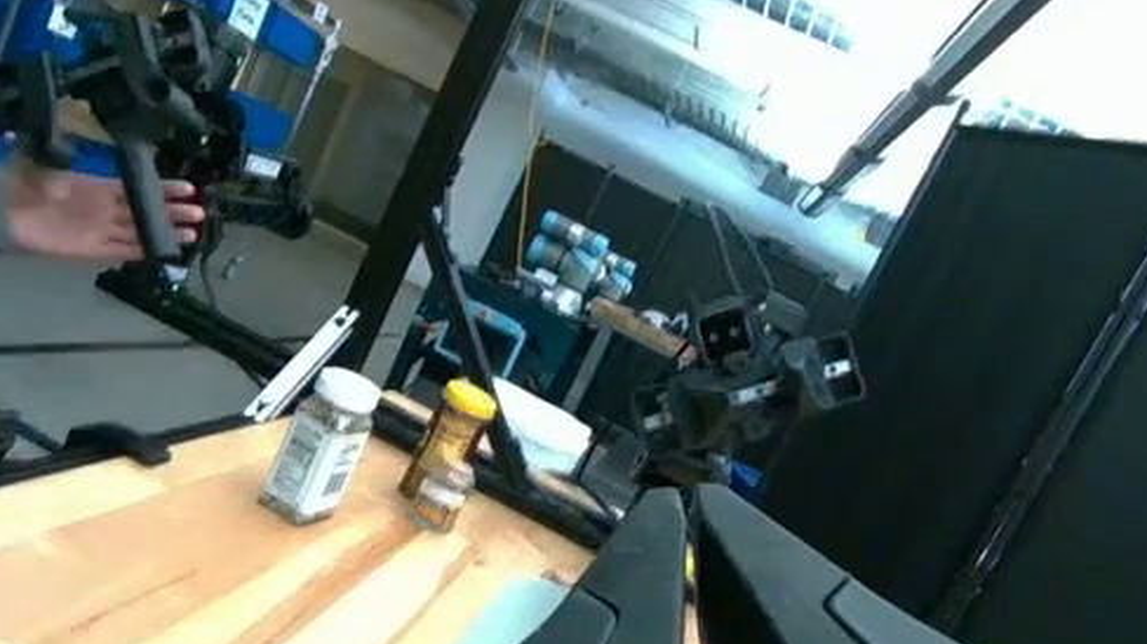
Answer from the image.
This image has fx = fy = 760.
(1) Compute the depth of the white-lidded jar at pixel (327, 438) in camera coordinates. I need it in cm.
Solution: About 52.8 cm.
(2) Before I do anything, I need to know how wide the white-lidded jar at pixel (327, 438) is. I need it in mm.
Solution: Approximately 52 mm.
